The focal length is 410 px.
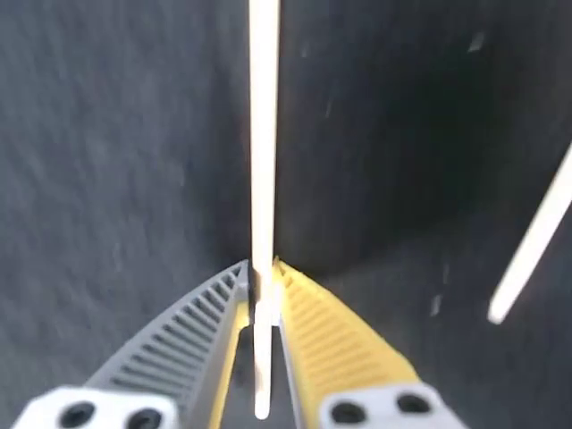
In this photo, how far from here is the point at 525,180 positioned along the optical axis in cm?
10.6

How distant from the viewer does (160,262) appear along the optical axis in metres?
0.114

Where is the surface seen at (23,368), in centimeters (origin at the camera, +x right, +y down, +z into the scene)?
(-8.4, 5.3, 13.5)

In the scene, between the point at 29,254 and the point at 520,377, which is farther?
the point at 520,377

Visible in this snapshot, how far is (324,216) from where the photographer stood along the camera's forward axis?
0.109m

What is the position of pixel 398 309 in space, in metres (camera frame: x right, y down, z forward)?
(0.039, 0.032, 0.131)

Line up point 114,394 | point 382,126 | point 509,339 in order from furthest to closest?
1. point 509,339
2. point 382,126
3. point 114,394

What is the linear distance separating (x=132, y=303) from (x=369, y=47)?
95 millimetres

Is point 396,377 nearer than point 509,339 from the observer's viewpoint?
Yes

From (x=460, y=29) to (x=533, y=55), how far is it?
0.061 feet

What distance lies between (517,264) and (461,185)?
0.125 feet

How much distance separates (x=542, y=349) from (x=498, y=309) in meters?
0.036

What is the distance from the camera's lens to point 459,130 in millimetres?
97

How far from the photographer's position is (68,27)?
7.9 cm

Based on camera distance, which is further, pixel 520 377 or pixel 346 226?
pixel 520 377

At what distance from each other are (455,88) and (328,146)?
31 millimetres

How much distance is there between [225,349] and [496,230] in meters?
0.082

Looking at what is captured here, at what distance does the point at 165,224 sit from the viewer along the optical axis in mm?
107

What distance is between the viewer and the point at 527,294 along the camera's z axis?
132 mm

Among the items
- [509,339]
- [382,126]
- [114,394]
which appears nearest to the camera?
[114,394]

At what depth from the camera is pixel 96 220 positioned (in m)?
0.104

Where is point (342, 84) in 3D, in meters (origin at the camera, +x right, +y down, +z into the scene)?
(0.014, -0.027, 0.089)

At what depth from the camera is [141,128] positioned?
9.1cm
